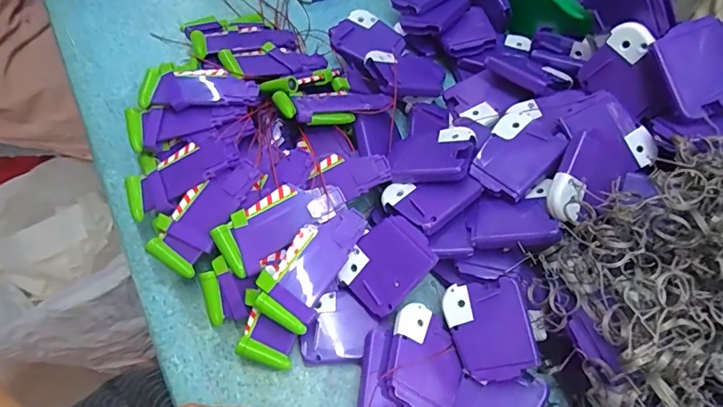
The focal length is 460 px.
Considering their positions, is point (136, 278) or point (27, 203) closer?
point (136, 278)

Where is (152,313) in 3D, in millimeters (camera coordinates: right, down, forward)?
(-149, 79, 329)

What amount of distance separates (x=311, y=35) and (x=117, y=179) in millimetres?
221

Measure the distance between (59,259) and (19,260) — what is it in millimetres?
55

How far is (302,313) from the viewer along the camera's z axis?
0.300 metres

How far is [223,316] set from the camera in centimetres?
31.5

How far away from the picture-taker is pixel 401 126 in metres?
0.412

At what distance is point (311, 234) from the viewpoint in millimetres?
314

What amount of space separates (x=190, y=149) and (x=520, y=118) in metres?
0.242

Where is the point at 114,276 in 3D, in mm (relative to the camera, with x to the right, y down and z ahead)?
(-358, 105, 667)

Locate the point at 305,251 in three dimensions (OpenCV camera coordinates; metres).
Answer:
(-0.037, 0.033, 0.310)

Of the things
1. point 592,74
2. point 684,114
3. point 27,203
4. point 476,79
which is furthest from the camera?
point 27,203

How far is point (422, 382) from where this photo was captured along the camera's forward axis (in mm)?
287

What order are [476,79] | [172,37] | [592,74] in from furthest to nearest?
[172,37]
[476,79]
[592,74]

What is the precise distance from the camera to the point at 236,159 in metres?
0.325

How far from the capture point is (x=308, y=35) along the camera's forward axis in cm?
45.0

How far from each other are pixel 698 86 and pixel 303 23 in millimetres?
340

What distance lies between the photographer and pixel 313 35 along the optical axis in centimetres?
45.1

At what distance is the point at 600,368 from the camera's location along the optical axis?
9.98 inches

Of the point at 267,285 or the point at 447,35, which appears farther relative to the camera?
the point at 447,35

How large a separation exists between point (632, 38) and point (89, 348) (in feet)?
2.584

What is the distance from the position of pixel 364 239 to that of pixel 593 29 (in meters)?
0.243

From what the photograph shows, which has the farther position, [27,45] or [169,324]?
[27,45]
